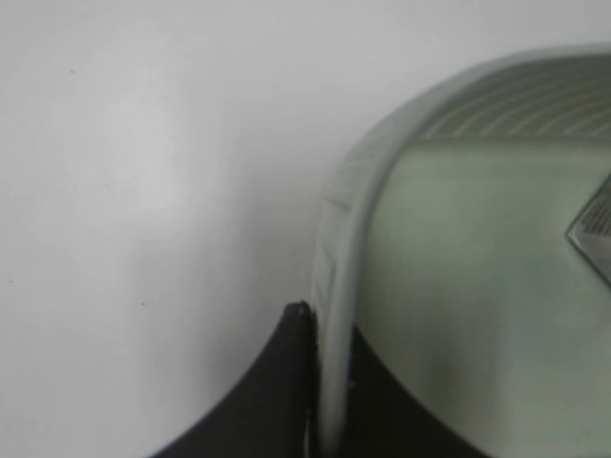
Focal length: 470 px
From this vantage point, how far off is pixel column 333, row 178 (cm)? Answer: about 24.1 cm
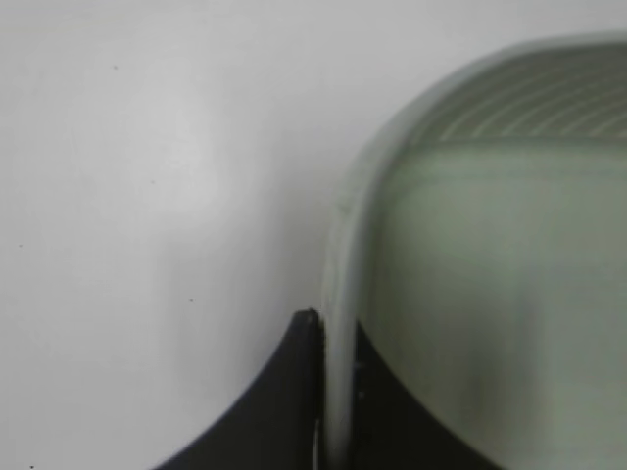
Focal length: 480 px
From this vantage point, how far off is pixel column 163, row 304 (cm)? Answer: about 23.3 cm
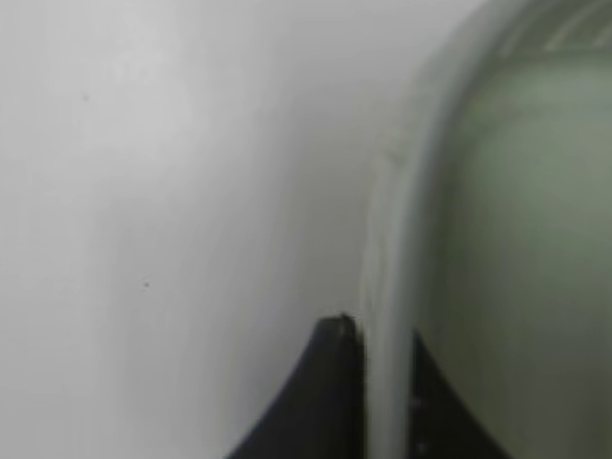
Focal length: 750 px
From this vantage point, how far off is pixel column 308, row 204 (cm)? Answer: about 23.9 cm
